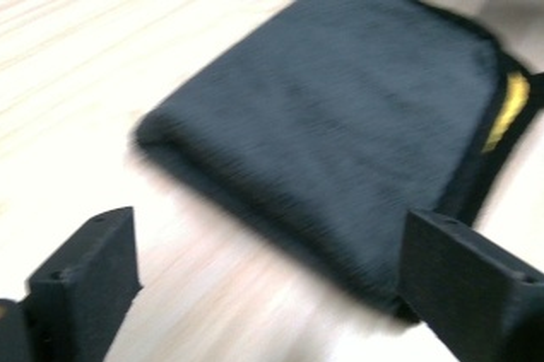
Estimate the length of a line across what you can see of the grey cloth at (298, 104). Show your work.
True size ≈ 13.5 cm
Edges: (214, 62), (450, 180)
Size in the image = √((450 − 214)² + (180 − 62)²) = 264 px
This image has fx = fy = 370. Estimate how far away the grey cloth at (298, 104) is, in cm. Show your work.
Distance from the camera = focal length × true size ÷ size in the image = 370 × 13.5 ÷ 264 = 18.9 cm
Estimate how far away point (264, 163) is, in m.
0.171
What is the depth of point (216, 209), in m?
0.172
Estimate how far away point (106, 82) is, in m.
0.213
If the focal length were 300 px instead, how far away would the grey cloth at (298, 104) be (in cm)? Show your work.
Distance from the camera = focal length × true size ÷ size in the image = 300 × 13.5 ÷ 264 = 15.3 cm
